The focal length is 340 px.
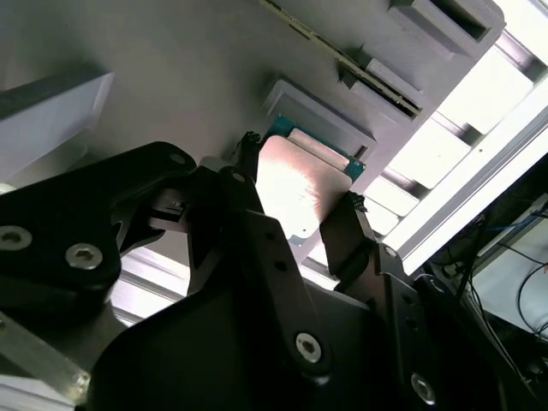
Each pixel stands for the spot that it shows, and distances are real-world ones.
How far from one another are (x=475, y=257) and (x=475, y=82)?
3.256 feet

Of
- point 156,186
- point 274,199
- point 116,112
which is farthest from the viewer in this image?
point 116,112

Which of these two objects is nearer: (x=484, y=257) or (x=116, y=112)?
(x=116, y=112)

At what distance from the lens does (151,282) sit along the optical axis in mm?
245

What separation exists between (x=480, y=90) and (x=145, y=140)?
17.2cm

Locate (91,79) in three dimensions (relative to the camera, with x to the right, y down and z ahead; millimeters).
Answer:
(-80, -55, 149)

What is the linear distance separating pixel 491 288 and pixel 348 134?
131.4 centimetres

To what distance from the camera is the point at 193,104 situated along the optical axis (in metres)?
0.168

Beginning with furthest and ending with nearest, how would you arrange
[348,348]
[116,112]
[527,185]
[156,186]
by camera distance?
[527,185] > [116,112] > [156,186] > [348,348]

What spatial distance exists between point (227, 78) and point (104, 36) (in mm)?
58

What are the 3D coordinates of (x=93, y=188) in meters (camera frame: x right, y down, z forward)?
(-0.043, -0.004, 0.081)

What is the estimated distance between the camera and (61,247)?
0.210 ft

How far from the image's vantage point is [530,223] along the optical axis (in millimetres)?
1046

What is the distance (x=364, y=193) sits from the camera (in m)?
0.199

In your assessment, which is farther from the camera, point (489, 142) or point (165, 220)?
point (489, 142)

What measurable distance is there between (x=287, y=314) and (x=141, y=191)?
5.2 cm

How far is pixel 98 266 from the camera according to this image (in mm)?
64

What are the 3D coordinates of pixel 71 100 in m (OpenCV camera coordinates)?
(-0.083, -0.042, 0.138)

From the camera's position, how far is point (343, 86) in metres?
0.161

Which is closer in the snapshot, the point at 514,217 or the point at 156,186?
the point at 156,186

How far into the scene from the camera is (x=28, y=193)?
0.072 m

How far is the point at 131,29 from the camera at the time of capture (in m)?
0.151

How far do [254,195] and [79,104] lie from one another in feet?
0.320
